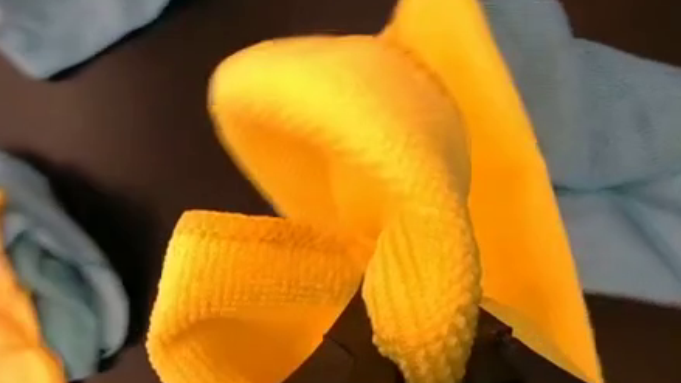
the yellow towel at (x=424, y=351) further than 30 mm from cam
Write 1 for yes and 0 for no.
1

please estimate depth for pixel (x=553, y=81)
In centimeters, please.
24.2 cm

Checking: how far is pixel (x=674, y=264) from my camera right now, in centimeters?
23.0 cm

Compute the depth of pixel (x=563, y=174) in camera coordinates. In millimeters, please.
239 mm

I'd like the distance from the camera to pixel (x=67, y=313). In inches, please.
14.9 in

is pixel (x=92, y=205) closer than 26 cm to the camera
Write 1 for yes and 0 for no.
0

